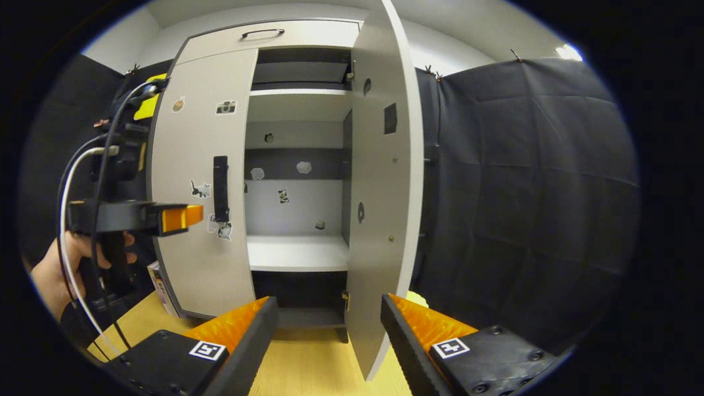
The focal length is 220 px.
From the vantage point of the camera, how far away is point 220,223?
31.4 centimetres

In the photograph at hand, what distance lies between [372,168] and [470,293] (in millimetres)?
858

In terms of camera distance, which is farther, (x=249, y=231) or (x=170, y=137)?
(x=249, y=231)

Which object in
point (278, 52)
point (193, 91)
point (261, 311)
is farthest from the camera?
point (278, 52)

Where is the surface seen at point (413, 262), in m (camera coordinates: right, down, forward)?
(0.064, 0.073, 0.200)

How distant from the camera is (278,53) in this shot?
39.9 centimetres

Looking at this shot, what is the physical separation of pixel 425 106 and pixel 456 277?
91.9 centimetres

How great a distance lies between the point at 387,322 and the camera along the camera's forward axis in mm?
120

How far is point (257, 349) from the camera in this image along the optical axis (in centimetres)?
7.8

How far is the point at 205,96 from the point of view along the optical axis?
10.55 inches

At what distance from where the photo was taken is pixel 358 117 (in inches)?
14.17

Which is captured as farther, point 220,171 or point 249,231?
point 249,231

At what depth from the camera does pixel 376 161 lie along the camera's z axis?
276 mm

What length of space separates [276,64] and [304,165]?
0.371 m

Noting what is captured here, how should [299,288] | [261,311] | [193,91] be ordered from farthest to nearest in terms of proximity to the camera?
[299,288] > [193,91] > [261,311]

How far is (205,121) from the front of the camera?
10.87 inches

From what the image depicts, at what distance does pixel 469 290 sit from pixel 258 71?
4.090ft

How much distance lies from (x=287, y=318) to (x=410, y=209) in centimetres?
48.2

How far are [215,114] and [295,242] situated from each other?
0.418 metres

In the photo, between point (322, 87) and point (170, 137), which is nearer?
point (170, 137)

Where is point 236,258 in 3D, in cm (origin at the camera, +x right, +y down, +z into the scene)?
(-21.2, 12.7, 33.3)

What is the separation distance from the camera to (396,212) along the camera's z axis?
0.704ft

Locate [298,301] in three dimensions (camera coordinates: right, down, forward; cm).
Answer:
(-15.0, 34.4, 53.5)
